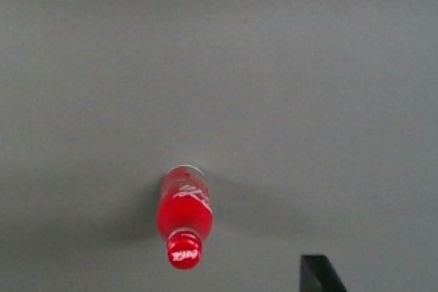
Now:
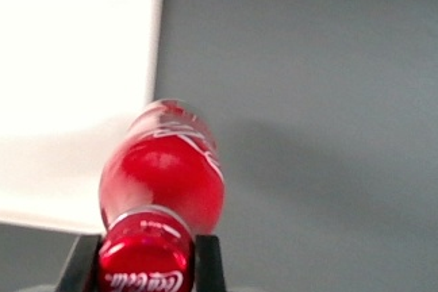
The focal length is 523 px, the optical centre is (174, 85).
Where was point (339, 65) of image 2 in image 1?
[72, 22]
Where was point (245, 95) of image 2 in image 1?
[11, 51]
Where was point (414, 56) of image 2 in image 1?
[122, 9]
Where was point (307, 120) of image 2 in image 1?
[56, 63]
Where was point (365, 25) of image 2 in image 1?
out of view
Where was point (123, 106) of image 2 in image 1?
out of view
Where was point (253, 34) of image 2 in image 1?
[10, 7]
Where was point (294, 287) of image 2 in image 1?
[65, 182]
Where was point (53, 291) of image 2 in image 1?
on the gripper
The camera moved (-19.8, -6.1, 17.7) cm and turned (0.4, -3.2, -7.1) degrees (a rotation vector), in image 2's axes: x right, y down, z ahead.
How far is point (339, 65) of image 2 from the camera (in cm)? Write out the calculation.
Match in image 1: (72, 22)
Lens distortion: small
Corrected for the turn = (72, 22) rotated by (-0.4, 3.2, 7.1) degrees = (110, 16)
Disparity in x = 110 - 339 = -229 px
Pixels from centre = 110 - 174 = -64 px
Depth = (focal length * move right - pixels from centre * move ahead) / disparity = (523 * (-19.8) - (-64) * 17.7) / (-229) = (-10355.4 - (-1132.8)) / (-229) = -9222.6 / (-229) = 40.3 cm
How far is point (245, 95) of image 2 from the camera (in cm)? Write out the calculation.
Match in image 1: (11, 51)
Lens distortion: small
Corrected for the turn = (11, 51) rotated by (-0.4, 3.2, 7.1) degrees = (48, 37)
Disparity in x = 48 - 245 = -197 px
Pixels from centre = 48 - 174 = -126 px
Depth = (focal length * move right - pixels from centre * move ahead) / disparity = (523 * (-19.8) - (-126) * 17.7) / (-197) = (-10355.4 - (-2230.2)) / (-197) = -8125.2 / (-197) = 41.2 cm
